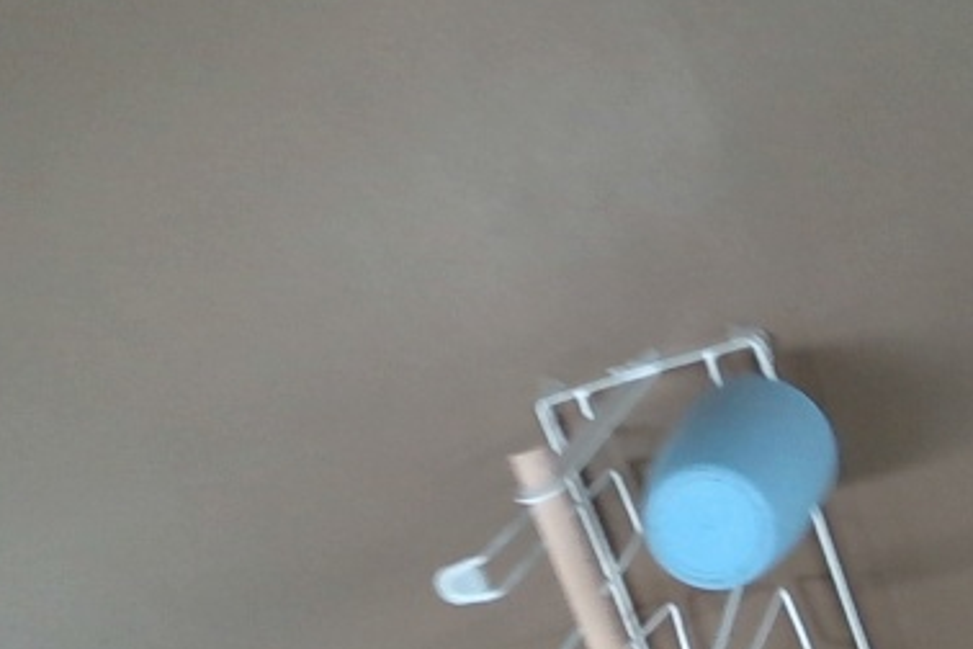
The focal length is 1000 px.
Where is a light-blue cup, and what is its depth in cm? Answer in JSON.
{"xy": [737, 477], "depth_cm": 38.4}
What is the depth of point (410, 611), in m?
0.665
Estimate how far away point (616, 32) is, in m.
0.501
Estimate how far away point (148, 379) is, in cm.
67.1
